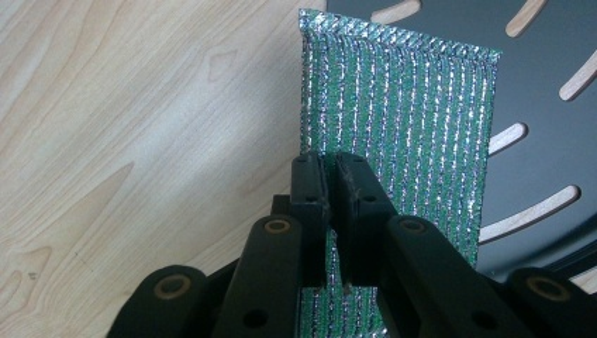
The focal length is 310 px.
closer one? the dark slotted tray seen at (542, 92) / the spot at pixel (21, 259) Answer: the dark slotted tray seen at (542, 92)
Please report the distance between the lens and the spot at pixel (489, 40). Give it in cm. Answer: about 14.8 cm
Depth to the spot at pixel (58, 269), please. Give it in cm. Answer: about 17.7 cm
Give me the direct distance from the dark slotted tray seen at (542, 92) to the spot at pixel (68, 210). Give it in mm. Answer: about 261 mm
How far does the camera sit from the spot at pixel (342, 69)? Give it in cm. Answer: about 10.8 cm
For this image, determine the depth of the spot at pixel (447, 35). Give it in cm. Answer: about 15.0 cm
